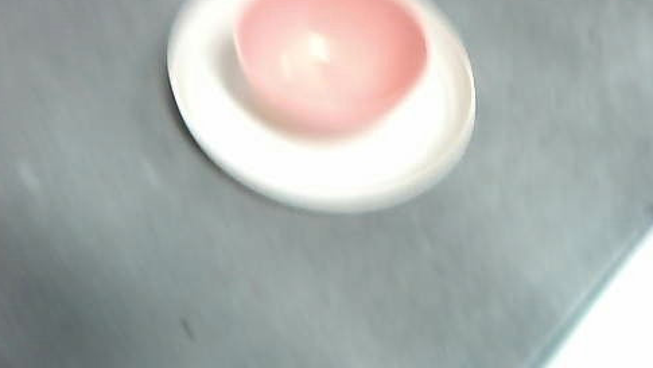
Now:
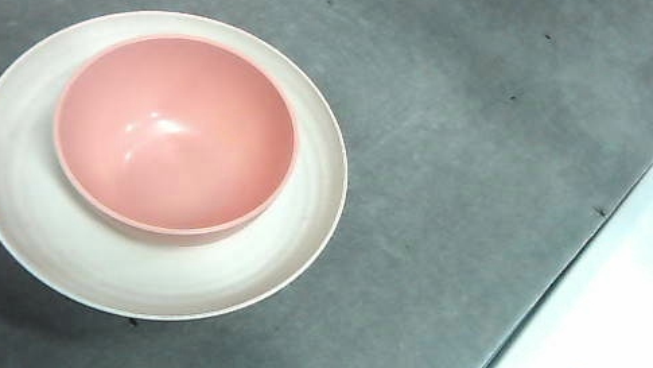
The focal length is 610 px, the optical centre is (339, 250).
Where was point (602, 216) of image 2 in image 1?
[652, 213]
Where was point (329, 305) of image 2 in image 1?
[375, 307]
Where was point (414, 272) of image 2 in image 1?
[458, 274]
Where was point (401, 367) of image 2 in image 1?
[448, 367]
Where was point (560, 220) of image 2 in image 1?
[608, 218]
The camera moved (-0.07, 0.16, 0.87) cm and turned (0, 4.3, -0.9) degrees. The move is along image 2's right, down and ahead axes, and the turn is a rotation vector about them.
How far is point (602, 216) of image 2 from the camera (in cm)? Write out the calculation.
Same point in image 1: (652, 213)
Lens distortion: small
With the camera's turn undone = (652, 213) rotated by (0, -4.3, 0.9) degrees = (597, 219)
Disparity in x = 597 - 602 = -5 px, too small to triangulate
Estimated depth ≈ 43.4 cm
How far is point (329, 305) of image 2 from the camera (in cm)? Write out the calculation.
Same point in image 1: (375, 307)
Lens distortion: small
With the camera's turn undone = (375, 307) rotated by (0, -4.3, 0.9) degrees = (328, 307)
Disparity in y = 307 - 305 = 2 px, too small to triangulate
Estimated depth ≈ 35.6 cm
